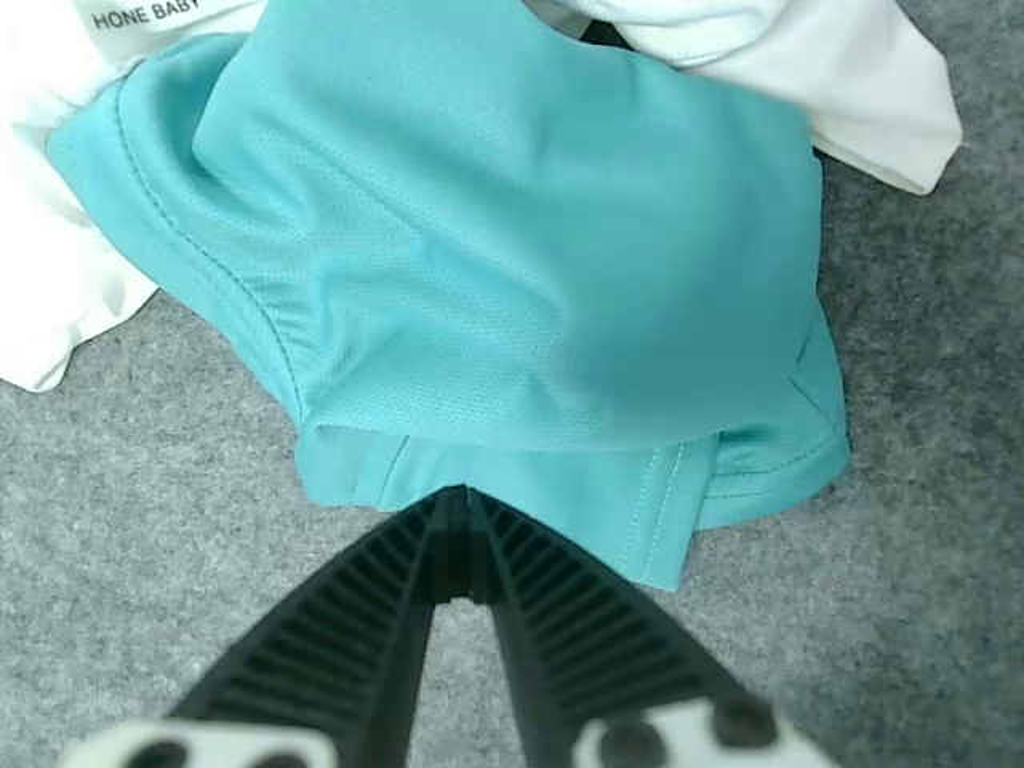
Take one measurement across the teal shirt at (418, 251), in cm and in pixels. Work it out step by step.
True size: about 21.4 cm
Opposite edges: (51, 159), (836, 356)
Size in the image = sqrt((836 - 51)^2 + (356 - 159)^2) = 809 px
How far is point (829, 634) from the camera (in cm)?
22.3
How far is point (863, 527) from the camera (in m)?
0.218
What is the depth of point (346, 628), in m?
0.092
